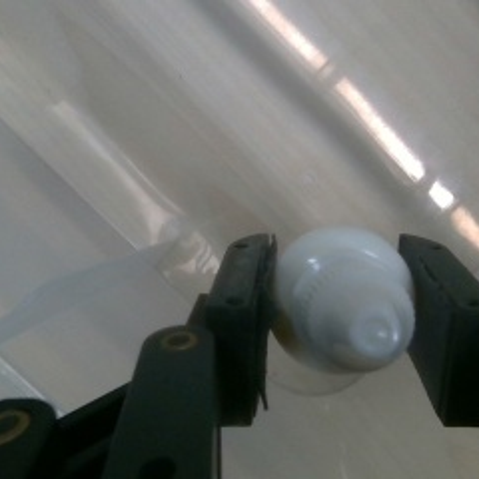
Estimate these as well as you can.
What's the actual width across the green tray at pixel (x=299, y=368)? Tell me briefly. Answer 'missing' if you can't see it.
missing
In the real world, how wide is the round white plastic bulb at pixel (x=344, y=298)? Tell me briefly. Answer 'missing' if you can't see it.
About 2.7 cm across.
